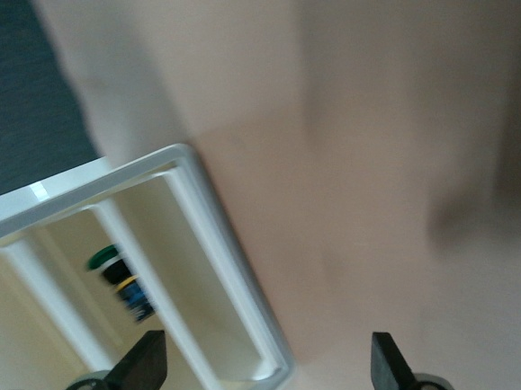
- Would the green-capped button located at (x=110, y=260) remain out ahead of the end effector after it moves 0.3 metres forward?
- no
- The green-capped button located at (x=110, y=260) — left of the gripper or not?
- yes
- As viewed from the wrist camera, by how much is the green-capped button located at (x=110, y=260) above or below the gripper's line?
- 0.008 metres up
